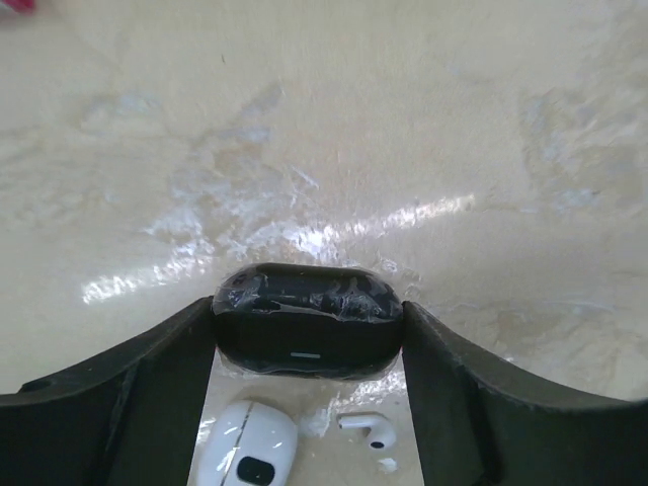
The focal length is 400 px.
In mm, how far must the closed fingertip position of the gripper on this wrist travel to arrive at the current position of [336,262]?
82

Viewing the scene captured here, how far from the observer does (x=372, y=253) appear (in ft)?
0.752

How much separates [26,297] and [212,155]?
0.130 meters

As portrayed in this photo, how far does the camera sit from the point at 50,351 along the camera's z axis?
0.707 ft

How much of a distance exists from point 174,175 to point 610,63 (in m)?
0.280

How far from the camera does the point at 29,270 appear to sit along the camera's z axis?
0.720 feet

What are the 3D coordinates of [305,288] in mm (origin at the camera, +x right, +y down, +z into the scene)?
(-8, 13, 128)

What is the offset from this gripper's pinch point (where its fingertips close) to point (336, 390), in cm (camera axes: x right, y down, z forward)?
(1.2, 5.6, 7.2)

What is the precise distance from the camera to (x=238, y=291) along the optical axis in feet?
0.419

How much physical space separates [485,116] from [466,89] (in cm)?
2.1

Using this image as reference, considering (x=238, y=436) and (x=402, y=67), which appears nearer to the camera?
(x=238, y=436)

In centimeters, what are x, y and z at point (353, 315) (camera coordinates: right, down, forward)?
(0.8, 2.2, 12.7)

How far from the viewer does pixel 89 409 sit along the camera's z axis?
64mm

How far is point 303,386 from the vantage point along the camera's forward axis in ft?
0.721

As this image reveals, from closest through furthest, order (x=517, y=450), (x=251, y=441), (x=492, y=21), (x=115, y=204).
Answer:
(x=517, y=450) < (x=251, y=441) < (x=115, y=204) < (x=492, y=21)

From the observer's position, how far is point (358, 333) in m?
0.128

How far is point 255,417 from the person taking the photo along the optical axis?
198mm

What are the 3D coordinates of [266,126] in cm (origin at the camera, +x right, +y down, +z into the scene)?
(-3.8, -7.1, 23.4)

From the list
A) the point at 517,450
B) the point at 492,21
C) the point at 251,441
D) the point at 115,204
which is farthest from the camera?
the point at 492,21

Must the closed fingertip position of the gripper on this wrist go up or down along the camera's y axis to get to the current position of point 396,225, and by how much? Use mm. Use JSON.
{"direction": "up", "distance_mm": 37}

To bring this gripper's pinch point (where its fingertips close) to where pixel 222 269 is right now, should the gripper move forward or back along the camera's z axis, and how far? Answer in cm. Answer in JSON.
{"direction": "forward", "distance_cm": 7.6}

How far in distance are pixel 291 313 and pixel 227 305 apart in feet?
0.069

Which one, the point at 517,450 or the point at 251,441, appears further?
the point at 251,441

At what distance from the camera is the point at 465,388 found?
7.8 centimetres

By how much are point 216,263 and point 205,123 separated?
0.084 m

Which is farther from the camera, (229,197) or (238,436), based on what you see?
(229,197)

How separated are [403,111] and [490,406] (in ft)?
0.672
